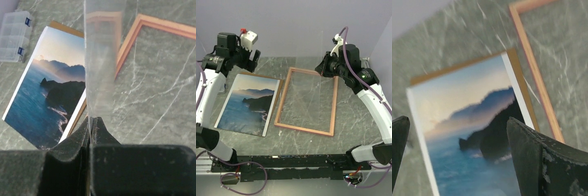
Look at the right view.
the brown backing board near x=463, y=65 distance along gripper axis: 29.6 cm
